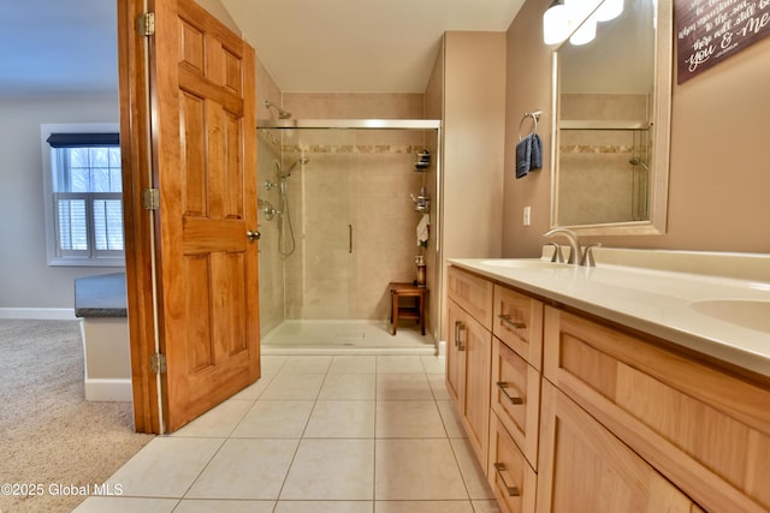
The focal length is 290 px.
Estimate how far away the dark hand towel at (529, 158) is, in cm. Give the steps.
Edges: (527, 134), (527, 174)
Physical size ≈ 23.5 cm
Size in pixels = 174 - 134 = 40 px
Depth = focal length · physical size / size in pixels = 290 · 23.5 / 40 = 170.4 cm
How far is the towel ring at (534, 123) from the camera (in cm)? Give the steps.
Edges: (542, 111), (518, 140)
Physical size ≈ 22.7 cm
Size in pixels = √((542 - 518)² + (140 - 111)²) = 38 px
Depth = focal length · physical size / size in pixels = 290 · 22.7 / 38 = 173.2 cm
